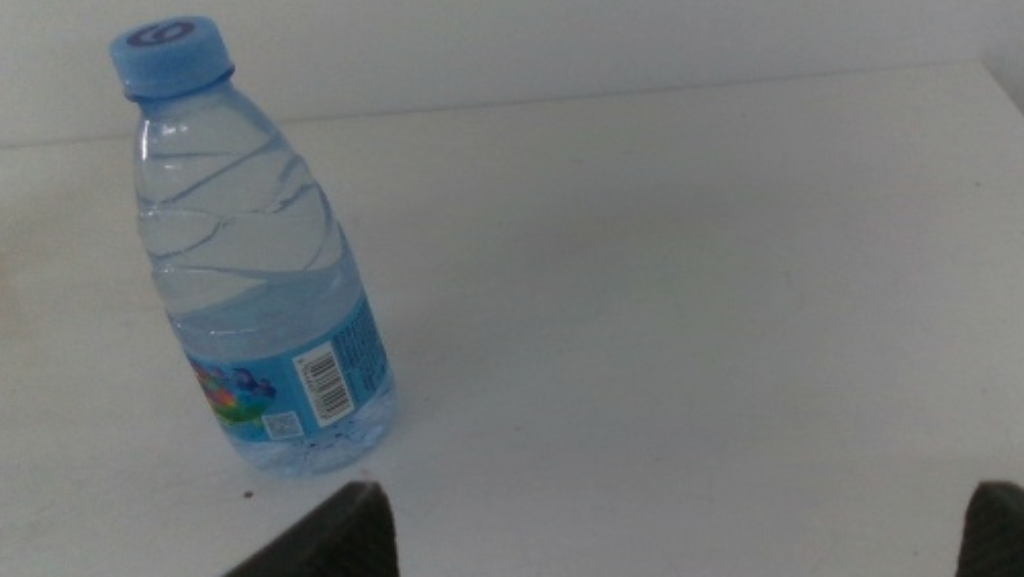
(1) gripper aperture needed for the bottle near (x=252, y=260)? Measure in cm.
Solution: 6.0 centimetres
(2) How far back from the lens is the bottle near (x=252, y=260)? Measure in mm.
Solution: 303 millimetres
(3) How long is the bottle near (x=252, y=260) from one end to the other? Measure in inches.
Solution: 6.5 inches
